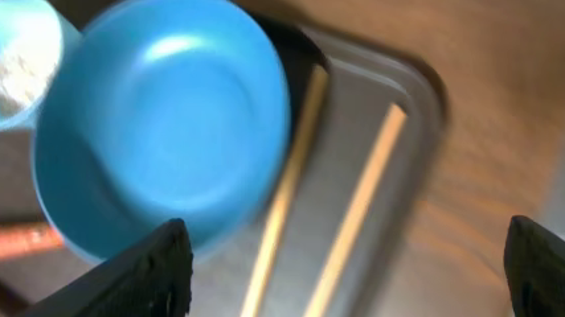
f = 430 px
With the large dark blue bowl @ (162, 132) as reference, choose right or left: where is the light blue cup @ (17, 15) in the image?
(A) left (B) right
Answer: A
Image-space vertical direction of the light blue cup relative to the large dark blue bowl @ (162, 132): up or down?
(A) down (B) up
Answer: B
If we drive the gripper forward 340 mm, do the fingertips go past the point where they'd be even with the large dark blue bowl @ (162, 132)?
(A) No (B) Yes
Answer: B
